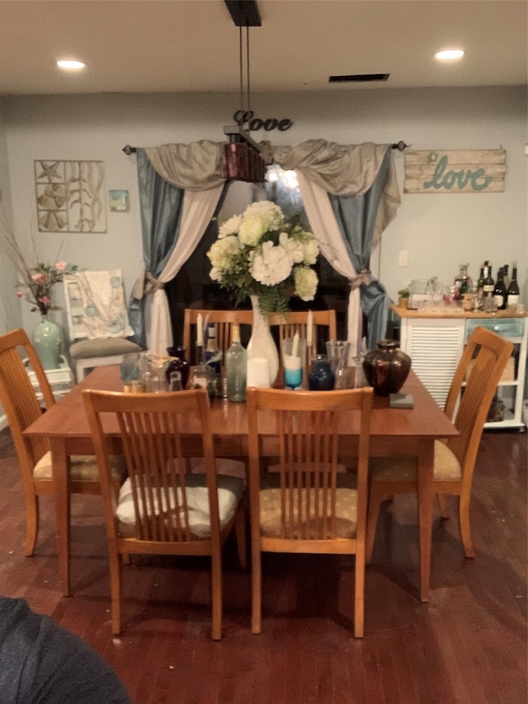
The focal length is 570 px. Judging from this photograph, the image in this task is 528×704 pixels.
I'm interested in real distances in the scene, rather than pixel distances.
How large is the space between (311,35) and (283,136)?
1406mm

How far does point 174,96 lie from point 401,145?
1.67 metres

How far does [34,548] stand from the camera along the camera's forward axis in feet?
8.40

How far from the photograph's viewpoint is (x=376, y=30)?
104 inches

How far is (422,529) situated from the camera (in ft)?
7.10

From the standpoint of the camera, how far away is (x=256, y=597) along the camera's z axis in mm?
2045

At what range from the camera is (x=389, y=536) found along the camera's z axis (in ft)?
8.79

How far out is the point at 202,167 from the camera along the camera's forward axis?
4047mm

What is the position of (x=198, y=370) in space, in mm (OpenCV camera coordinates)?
(-270, 75, 2350)

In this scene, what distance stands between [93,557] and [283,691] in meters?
1.10

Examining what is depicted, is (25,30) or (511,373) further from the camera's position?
(511,373)

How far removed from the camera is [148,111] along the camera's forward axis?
13.7 ft

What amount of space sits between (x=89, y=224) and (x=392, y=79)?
2.40 m

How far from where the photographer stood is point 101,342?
13.7 ft

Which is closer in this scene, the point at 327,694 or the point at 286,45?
the point at 327,694

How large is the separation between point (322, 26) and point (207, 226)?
6.27 feet

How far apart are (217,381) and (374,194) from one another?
2325 mm

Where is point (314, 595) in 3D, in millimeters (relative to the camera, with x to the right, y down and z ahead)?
(202, 970, 2275)

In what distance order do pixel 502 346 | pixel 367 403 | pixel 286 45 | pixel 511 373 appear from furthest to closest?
pixel 511 373, pixel 286 45, pixel 502 346, pixel 367 403

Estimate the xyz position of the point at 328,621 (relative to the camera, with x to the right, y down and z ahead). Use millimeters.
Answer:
(242, 1008, 2133)

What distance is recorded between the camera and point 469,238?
4.23m

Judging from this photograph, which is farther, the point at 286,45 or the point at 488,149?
the point at 488,149

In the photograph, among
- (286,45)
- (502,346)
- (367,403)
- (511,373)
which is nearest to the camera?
(367,403)
